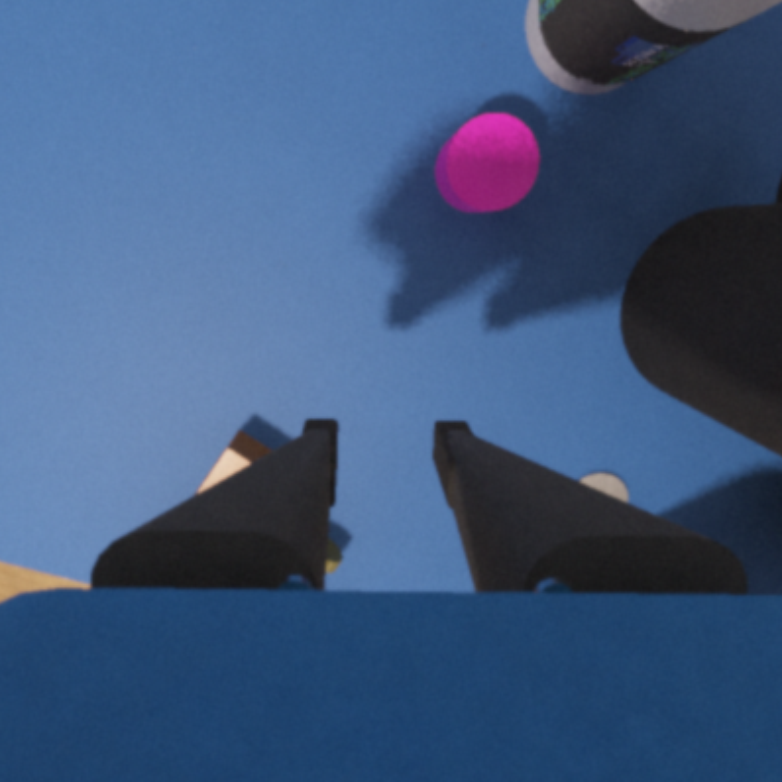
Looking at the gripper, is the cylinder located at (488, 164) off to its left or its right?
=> For the cylinder located at (488, 164), it's right.
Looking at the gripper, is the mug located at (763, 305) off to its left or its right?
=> For the mug located at (763, 305), it's right.
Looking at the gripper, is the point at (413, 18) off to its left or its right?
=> For the point at (413, 18), it's right.
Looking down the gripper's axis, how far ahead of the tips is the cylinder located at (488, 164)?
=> Estimated 4.8 centimeters.
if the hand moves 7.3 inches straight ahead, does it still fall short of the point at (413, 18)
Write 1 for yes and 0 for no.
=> 0
